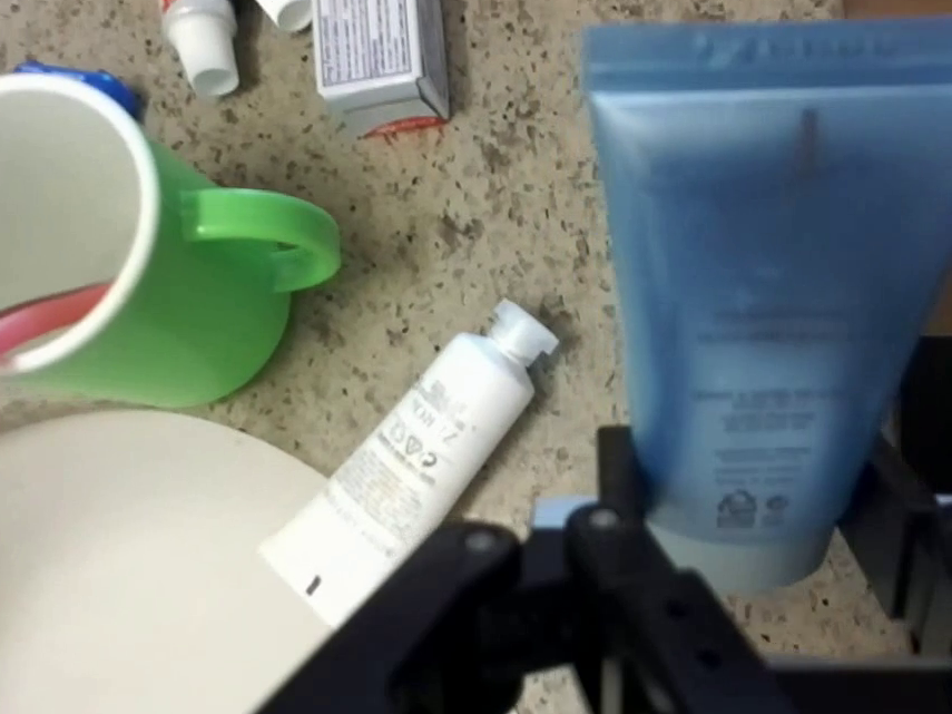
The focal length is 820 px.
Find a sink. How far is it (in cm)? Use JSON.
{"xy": [91, 618], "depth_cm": 27.9}
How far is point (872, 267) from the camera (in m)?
0.104
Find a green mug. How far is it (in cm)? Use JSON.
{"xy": [224, 307], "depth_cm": 23.4}
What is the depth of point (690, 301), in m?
0.110
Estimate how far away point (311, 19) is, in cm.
29.2
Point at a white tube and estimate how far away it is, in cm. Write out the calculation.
Location: (413, 463)
Endpoints: (297, 593), (543, 325)
Size in pixels = √((543 − 297)² + (593 − 325)²) = 364 px
Physical size ≈ 11.4 cm
Distance = focal length × physical size / size in pixels = 820 × 11.4 / 364 = 25.7 cm
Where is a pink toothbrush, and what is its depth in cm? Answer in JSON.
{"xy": [36, 320], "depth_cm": 19.7}
